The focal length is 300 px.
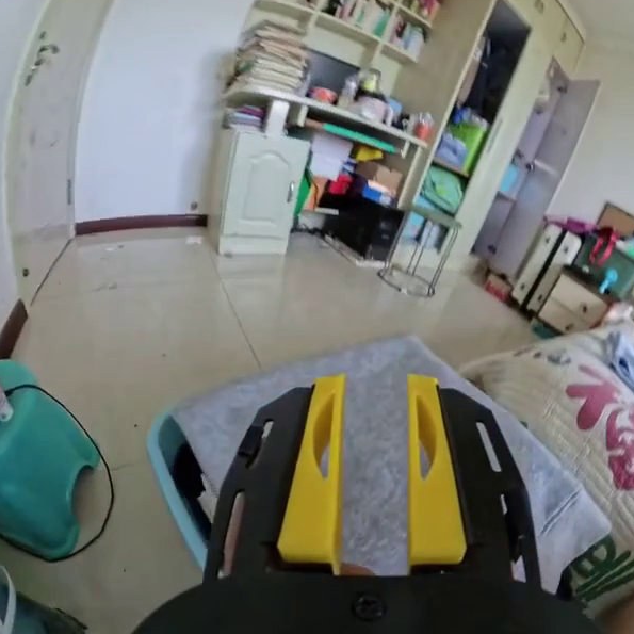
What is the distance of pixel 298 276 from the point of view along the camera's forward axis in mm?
1943

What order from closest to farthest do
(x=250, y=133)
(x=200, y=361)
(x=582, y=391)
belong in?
1. (x=582, y=391)
2. (x=200, y=361)
3. (x=250, y=133)

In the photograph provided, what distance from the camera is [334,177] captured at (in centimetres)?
225.7

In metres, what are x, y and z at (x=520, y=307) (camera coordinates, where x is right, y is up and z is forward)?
(1.736, 0.145, 2.205)

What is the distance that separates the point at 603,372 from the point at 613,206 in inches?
104.86

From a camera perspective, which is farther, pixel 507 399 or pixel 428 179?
pixel 428 179

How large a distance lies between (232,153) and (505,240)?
2.70 meters

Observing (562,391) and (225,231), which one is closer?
(562,391)

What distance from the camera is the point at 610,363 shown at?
39.9 centimetres

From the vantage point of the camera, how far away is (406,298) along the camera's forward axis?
6.415 feet

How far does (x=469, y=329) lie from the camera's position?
1759mm

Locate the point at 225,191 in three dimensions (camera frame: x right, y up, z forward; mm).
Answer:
(-593, 797, 1821)

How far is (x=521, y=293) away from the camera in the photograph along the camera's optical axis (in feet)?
7.14

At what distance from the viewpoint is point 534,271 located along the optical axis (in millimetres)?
2056

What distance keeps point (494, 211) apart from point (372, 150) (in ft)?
5.13

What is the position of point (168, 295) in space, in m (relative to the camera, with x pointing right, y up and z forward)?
(-0.796, 0.134, 1.544)

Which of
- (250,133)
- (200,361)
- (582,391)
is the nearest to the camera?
(582,391)

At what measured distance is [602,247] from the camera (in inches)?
62.24

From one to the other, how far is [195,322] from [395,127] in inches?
75.47

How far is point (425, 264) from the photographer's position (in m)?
2.64

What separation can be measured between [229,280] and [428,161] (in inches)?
64.79

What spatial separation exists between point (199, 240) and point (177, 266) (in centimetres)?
49.6

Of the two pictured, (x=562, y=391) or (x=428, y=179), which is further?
(x=428, y=179)
